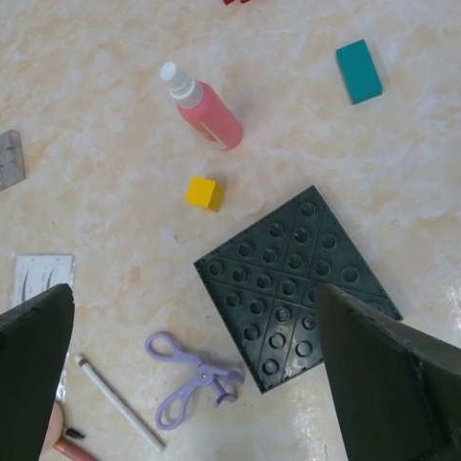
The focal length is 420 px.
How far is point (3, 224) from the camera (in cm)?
50.0
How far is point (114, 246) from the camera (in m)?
0.43
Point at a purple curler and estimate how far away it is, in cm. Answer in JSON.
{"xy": [208, 372], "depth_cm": 35.7}
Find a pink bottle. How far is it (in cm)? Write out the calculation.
Location: (206, 112)
Edges: (186, 119), (214, 91)
Span in the image = sqrt((214 - 186)^2 + (119 - 91)^2) = 40 px
Actual span: about 3.1 cm
Depth = focal length * actual span / span in the image = 420 * 3.1 / 40 = 32.5 cm
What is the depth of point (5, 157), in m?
0.50
